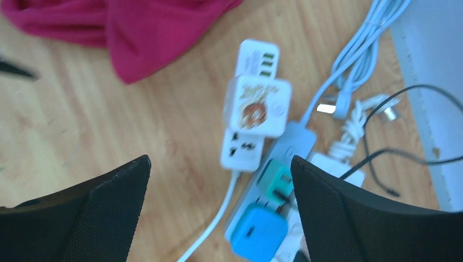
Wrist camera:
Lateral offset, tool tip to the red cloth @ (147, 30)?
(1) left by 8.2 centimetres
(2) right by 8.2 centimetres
1
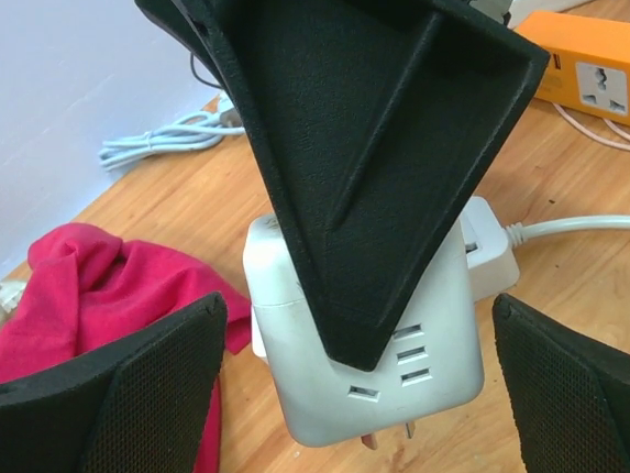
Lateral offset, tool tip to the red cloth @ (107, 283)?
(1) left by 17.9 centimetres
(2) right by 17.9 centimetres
1
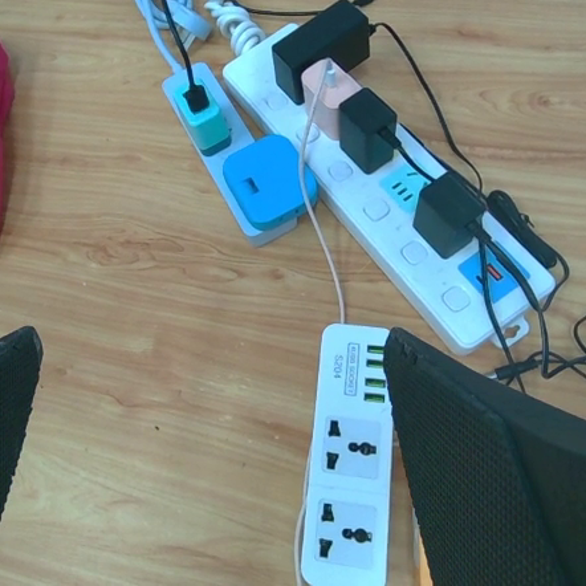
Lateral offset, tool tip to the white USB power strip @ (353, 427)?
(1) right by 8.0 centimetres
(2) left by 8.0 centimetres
1
